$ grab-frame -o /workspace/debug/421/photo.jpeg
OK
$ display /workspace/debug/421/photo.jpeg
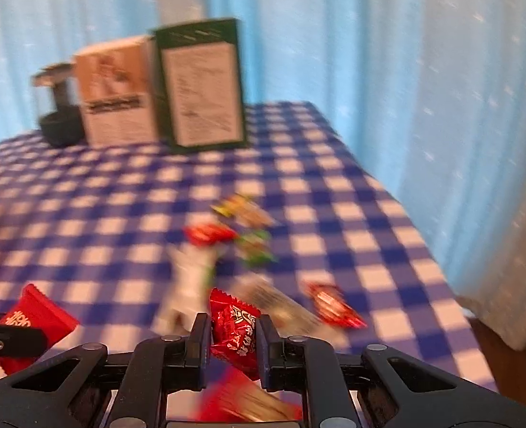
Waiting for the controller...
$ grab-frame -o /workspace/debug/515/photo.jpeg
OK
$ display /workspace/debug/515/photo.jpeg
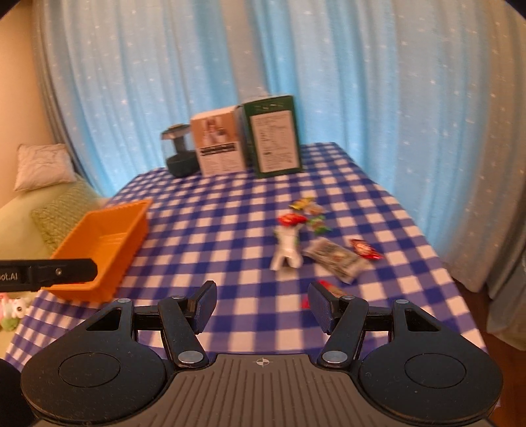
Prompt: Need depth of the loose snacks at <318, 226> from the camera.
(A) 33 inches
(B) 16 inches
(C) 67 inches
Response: (B)

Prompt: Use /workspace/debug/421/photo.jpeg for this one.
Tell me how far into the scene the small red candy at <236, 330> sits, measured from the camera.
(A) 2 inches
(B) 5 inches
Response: (B)

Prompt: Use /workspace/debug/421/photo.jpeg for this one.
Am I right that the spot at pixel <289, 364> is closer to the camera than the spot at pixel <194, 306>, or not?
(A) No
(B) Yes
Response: (B)

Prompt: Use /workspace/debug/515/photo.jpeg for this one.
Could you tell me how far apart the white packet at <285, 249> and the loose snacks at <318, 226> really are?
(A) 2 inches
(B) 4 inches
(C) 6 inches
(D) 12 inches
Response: (B)

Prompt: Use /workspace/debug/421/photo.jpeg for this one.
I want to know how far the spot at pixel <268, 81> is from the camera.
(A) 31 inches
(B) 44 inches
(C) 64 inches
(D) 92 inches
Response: (A)

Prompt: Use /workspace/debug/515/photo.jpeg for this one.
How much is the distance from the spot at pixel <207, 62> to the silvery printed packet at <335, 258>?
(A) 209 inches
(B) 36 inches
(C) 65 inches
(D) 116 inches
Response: (B)

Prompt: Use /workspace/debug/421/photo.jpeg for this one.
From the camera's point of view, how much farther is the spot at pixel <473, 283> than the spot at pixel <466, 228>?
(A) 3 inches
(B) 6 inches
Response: (B)

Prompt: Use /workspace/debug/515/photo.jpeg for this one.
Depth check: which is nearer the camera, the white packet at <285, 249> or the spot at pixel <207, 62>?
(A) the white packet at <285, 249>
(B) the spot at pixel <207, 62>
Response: (A)

